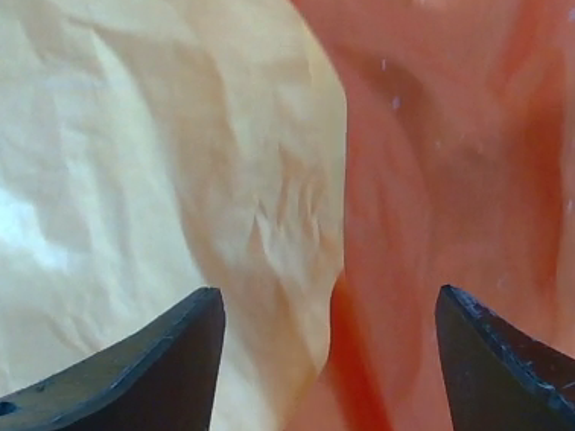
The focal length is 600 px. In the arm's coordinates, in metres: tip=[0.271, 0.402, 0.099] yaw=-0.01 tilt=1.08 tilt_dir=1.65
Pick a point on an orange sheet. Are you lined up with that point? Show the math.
Orange sheet: pixel (557, 40)
Going straight down, the gripper lands at: (360, 301)
Offset right in the picture: about 0.077 m
Offset up in the picture: about 0.097 m
Picture right, in the arm's axes = (cos(yaw), sin(yaw)) = (cos(-0.01), sin(-0.01)) = (1.000, -0.010)
Picture up, in the arm's axes = (-sin(yaw), cos(yaw)) = (0.010, 1.000)
Move = offset right * picture right + offset up * picture up = 0.077 * (1.000, -0.010) + 0.097 * (0.010, 1.000) = (0.078, 0.096) m
Target = tip + move = (0.271, 0.402) + (0.078, 0.096) = (0.349, 0.498) m
Length of the move = sqrt(0.078^2 + 0.096^2) = 0.124 m
Lined up (within 0.02 m)? 0.124 >= 0.02, so no
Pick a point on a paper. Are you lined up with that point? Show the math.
Paper: pixel (93, 111)
Going straight down, the gripper lands at: (360, 301)
Offset right in the picture: about -0.117 m
Offset up in the picture: about 0.083 m
Picture right, in the arm's axes = (cos(yaw), sin(yaw)) = (cos(-0.01), sin(-0.01)) = (1.000, -0.010)
Picture up, in the arm's axes = (-sin(yaw), cos(yaw)) = (0.010, 1.000)
Move = offset right * picture right + offset up * picture up = -0.117 * (1.000, -0.010) + 0.083 * (0.010, 1.000) = (-0.116, 0.084) m
Target = tip + move = (0.271, 0.402) + (-0.116, 0.084) = (0.155, 0.486) m
Length of the move = sqrt((-0.116)^2 + 0.084^2) = 0.143 m
Lined up (within 0.02 m)? 0.143 >= 0.02, so no
